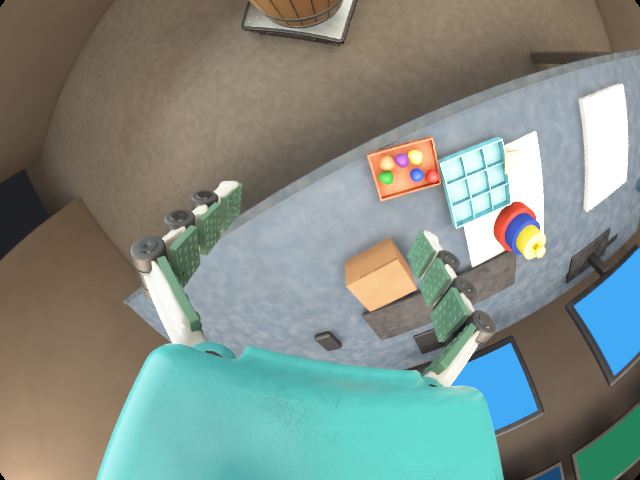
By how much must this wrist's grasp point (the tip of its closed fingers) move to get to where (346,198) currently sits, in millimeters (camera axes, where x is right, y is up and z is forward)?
(55, 84, 397)

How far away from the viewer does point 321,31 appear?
2.427ft

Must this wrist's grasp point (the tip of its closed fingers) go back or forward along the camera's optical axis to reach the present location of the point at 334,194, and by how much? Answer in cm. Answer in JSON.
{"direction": "forward", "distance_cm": 39.3}

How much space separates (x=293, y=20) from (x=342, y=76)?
41.9 cm

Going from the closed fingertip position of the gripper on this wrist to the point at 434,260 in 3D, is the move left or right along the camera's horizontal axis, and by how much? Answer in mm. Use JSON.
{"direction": "right", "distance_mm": 58}

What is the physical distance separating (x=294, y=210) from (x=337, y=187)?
0.389 feet

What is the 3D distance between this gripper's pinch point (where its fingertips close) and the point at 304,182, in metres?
0.40

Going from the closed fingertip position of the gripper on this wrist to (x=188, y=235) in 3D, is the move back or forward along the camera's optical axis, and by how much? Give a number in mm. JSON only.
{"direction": "back", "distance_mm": 62}

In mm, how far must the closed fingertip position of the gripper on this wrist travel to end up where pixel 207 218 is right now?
76

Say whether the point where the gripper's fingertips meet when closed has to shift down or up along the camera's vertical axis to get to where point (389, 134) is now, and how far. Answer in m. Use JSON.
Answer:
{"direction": "up", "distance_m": 0.210}

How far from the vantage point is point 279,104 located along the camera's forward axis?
42.10 inches

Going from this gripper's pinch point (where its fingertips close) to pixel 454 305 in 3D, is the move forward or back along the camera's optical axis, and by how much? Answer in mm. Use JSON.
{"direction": "back", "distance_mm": 53}

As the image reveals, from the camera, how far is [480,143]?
0.43 meters

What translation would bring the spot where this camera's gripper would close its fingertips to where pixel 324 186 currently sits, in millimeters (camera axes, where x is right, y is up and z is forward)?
(4, 110, 384)

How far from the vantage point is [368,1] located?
0.73 m

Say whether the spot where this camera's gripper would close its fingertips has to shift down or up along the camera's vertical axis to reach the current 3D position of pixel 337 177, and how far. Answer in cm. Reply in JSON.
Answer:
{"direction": "up", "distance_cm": 12.7}

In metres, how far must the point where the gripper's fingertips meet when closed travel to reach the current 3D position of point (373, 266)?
0.43

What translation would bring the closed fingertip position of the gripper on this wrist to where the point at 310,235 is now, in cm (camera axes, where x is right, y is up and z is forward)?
(-3.1, -0.1, 45.8)

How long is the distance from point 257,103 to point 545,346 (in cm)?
286.5

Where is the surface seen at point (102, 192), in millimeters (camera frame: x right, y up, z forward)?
(-1806, 394, 1370)
